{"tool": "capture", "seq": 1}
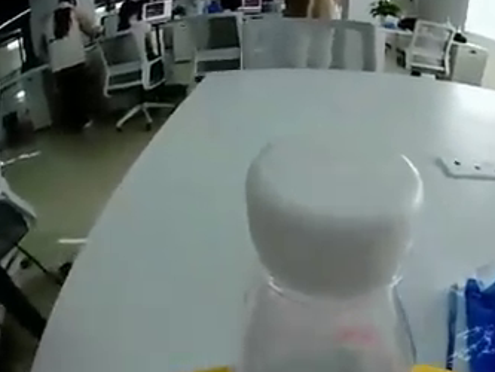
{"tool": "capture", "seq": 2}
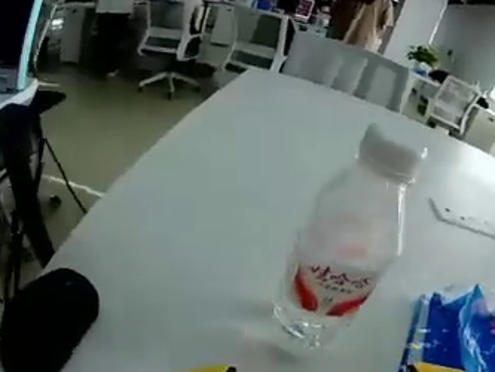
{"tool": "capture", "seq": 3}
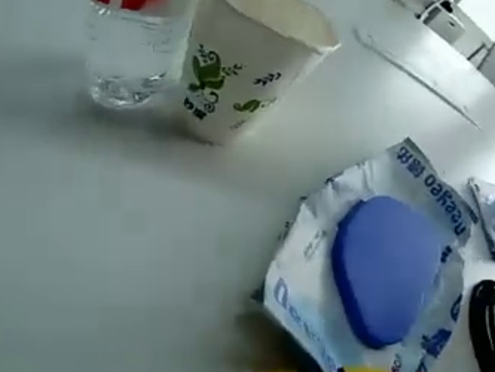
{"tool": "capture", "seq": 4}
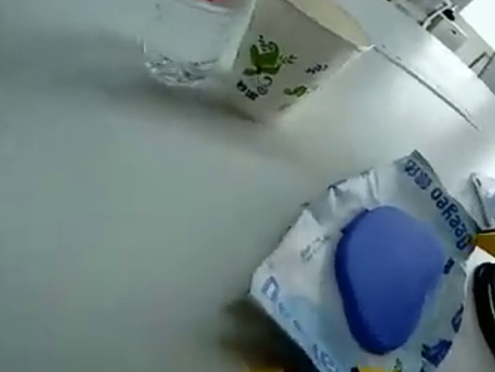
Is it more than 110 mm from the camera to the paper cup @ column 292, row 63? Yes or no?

yes

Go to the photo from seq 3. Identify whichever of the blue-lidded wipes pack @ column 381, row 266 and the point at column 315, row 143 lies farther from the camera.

the point at column 315, row 143

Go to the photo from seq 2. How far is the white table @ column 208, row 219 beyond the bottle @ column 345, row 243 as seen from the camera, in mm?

176 mm

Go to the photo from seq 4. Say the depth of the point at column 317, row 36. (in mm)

144 mm

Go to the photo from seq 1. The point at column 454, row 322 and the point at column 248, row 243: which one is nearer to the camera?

the point at column 454, row 322

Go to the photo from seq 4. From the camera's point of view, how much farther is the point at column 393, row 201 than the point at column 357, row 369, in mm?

106 mm

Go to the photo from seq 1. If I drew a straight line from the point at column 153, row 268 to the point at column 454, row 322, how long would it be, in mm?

255 mm

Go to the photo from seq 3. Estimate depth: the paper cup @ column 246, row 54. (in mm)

127 mm

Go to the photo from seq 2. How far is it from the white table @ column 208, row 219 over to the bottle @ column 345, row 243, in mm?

197 mm

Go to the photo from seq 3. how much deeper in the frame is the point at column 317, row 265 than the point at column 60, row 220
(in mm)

23 mm

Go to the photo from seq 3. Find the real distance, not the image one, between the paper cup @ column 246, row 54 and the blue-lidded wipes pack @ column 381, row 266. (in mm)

126 mm

